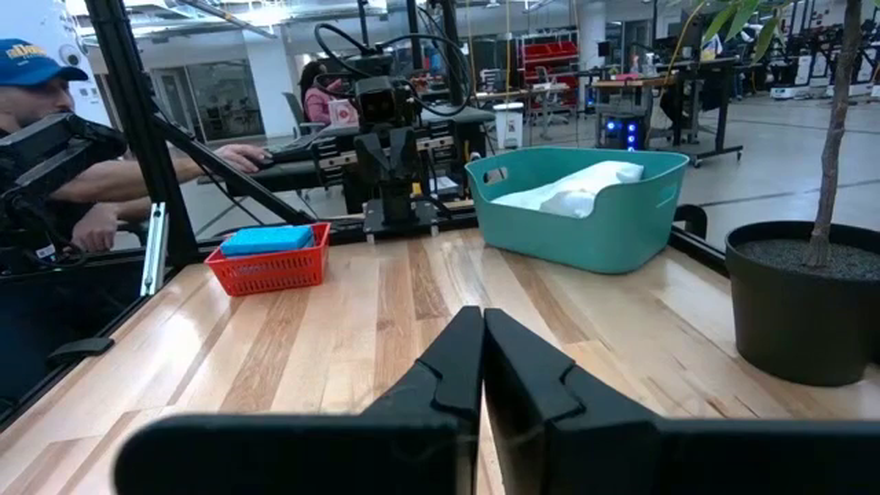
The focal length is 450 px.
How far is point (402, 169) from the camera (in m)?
0.54
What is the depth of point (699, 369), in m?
0.37
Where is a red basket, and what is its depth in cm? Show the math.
Pixel: (270, 272)
Edge pixels: (218, 278), (327, 251)
Size in the image = √((327 - 218)² + (278 - 251)²) = 112 px
Real size ≈ 14.7 cm
Depth = focal length × real size / size in the image = 450 × 14.7 / 112 = 59.1 cm
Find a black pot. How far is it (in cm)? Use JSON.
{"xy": [805, 314], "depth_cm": 31.5}
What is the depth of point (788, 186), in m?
3.50
